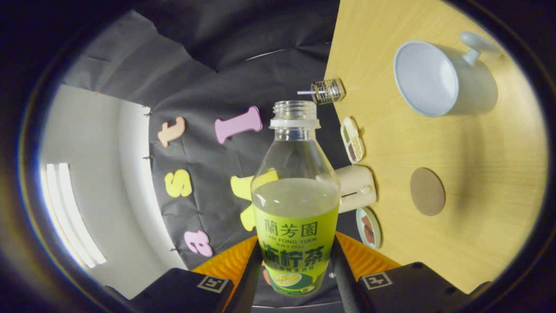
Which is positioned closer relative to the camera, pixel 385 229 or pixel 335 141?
pixel 385 229

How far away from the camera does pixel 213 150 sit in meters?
0.958

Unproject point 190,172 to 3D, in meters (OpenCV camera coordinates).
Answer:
(-0.558, 0.110, 0.974)

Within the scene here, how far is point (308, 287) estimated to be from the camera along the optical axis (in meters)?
0.103

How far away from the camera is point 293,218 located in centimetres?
8.8

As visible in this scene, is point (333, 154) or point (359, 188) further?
point (333, 154)

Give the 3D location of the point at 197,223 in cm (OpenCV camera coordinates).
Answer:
(-54.4, 48.8, 95.2)

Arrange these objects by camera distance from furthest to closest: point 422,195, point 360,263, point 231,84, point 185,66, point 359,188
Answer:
1. point 231,84
2. point 185,66
3. point 359,188
4. point 422,195
5. point 360,263

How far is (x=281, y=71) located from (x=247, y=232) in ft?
3.538

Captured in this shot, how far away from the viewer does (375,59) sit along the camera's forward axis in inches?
11.17

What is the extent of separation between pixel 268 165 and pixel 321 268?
0.337ft

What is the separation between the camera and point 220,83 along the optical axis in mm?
951

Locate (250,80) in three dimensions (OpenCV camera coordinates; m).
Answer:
(-0.173, -0.519, 0.912)

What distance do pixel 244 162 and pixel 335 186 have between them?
849 millimetres

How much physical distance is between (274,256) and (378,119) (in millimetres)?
472

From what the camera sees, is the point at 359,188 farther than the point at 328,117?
No

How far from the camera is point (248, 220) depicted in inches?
35.11

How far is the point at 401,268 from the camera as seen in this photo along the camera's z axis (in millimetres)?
52

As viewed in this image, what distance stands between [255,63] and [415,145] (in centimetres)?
98.3

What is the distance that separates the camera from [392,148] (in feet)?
1.238

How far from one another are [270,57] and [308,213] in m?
1.065

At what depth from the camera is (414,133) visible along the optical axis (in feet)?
0.831

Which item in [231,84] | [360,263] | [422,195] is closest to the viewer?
[360,263]
